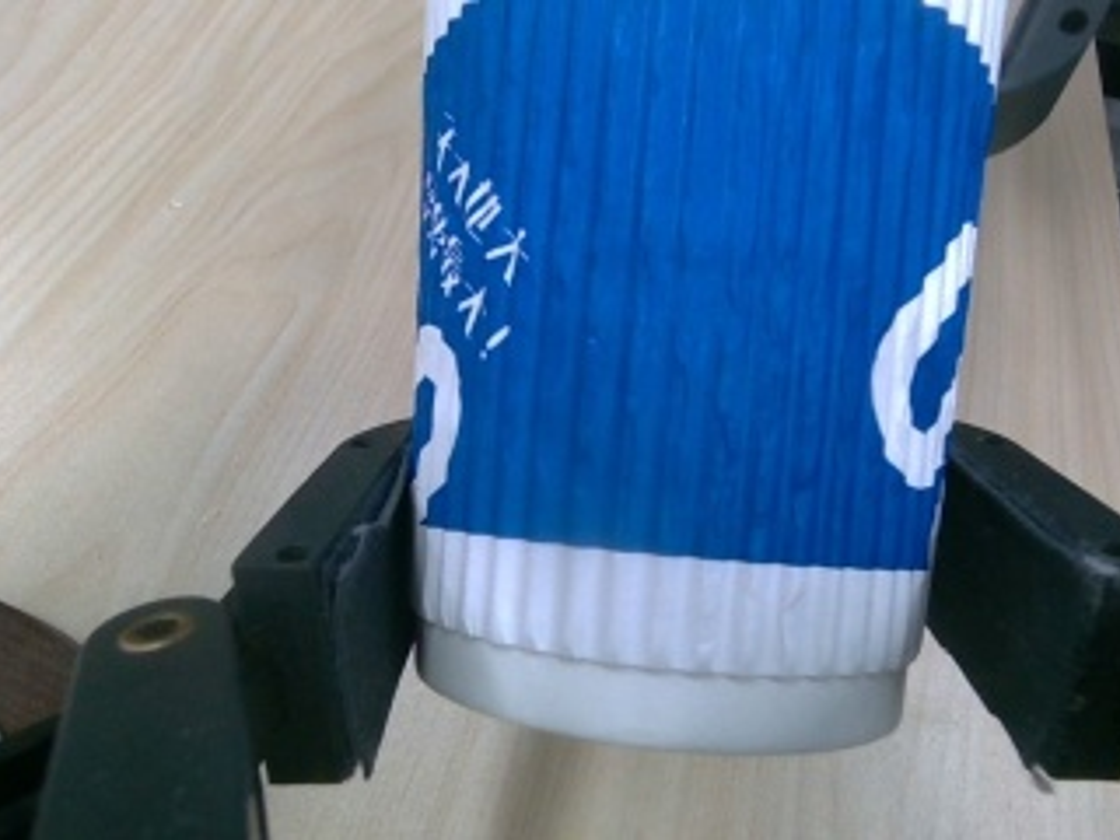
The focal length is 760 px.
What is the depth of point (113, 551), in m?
0.162
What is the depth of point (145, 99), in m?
0.236
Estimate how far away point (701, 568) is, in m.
0.061
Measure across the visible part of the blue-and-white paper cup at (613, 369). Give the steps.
Real size ≈ 4.8 cm
Endpoints: (417, 365), (952, 378)
Apparent size = √((952 - 417)² + (378 - 365)²) = 535 px
